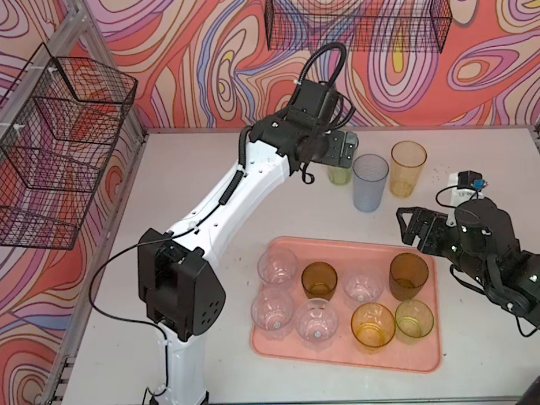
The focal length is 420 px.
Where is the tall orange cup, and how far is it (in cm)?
(408, 158), 98.9 cm
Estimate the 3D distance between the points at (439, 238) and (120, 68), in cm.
91.1
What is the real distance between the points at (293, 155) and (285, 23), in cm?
54.1
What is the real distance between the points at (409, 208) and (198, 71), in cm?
70.7
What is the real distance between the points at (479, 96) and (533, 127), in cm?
22.2
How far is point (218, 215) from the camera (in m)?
0.518
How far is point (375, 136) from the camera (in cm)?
127.1
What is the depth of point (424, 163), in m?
0.983
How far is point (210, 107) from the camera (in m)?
1.206
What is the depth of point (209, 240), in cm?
49.8
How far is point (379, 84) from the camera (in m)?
1.165
